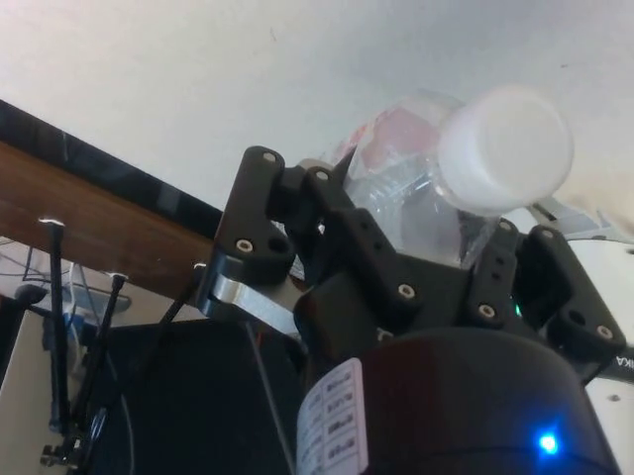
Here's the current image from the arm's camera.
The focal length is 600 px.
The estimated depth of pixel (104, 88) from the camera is 21.4 in.
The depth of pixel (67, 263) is 51.7 in.
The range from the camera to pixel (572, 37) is 15.7 in.
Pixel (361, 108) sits 20.1 in from the camera.
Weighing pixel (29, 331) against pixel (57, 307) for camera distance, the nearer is pixel (57, 307).
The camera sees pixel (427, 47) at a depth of 16.9 in.
